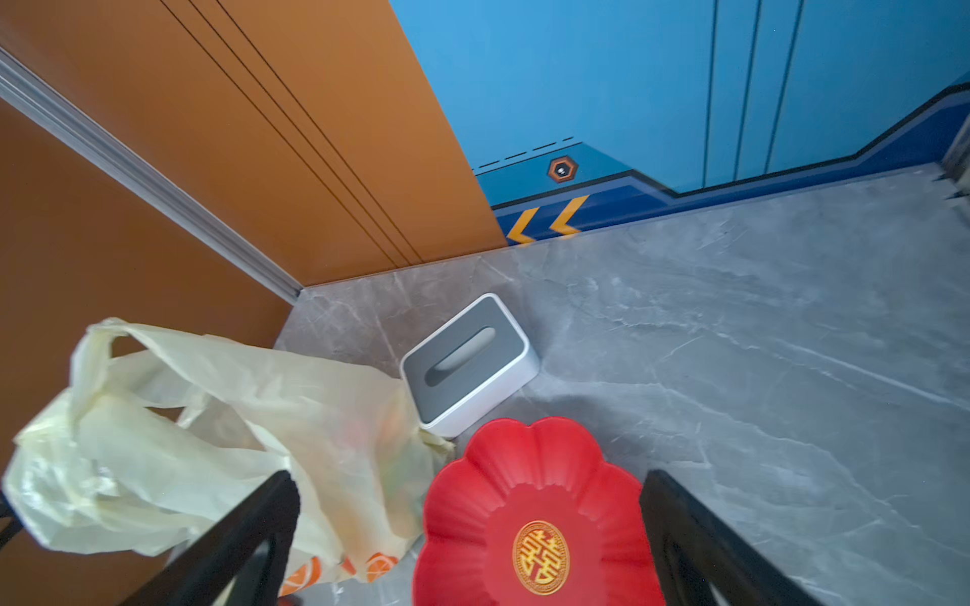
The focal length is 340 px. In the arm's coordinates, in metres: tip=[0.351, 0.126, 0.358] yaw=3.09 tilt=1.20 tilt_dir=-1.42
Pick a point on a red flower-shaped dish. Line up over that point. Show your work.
Red flower-shaped dish: pixel (533, 520)
Spot straight below the gripper: (621, 556)
Error right in the image ≈ -0.088 m
Error up in the image ≈ 0.035 m
Image right, in the arm's axes = (cos(yaw), sin(yaw)) = (cos(3.09), sin(3.09)) = (-0.999, 0.052)
Image up, in the arm's axes = (-sin(yaw), cos(yaw)) = (-0.052, -0.999)
Move = error right * image right + error up * image up = -0.088 * (-0.999, 0.052) + 0.035 * (-0.052, -0.999) = (0.086, -0.040) m
New position = tip + move = (0.351, 0.126) + (0.086, -0.040) = (0.437, 0.086) m
Length of the move = sqrt(0.086^2 + (-0.040)^2) = 0.095 m
Lined up already (within 0.02 m)? 0.095 >= 0.02, so no
